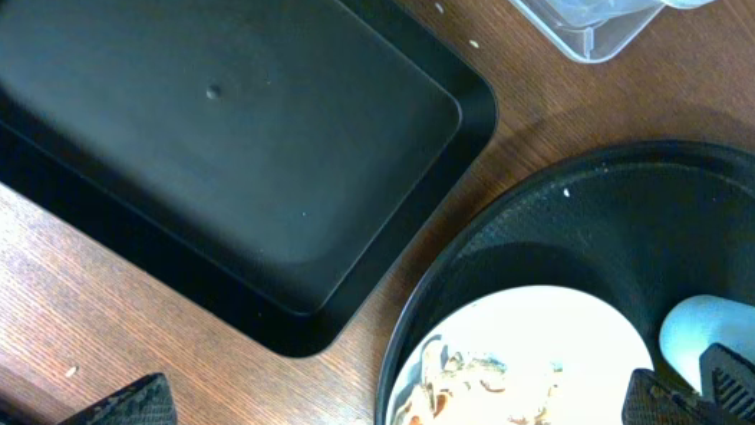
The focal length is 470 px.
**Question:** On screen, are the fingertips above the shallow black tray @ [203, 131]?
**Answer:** No

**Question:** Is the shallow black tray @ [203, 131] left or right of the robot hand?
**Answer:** Left

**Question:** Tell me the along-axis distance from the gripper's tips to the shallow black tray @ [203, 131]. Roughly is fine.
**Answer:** 20 cm

